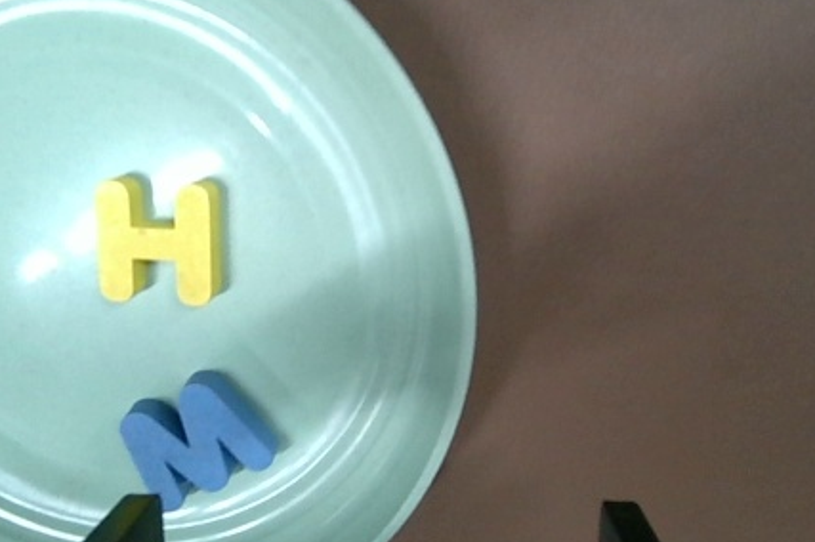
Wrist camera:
Question: If you slide a sheet of paper up over the printed photo from its bottom edge, which of the blue zigzag letter @ <188, 445> or the yellow letter @ <128, 239> gets hidden first?
Answer: The blue zigzag letter.

Question: Suppose the yellow letter @ <128, 239> is slid to the right in the camera's view while the gripper stays still. Relative to the gripper, is the yellow letter @ <128, 239> moving toward it or away from it?
Answer: Toward it.

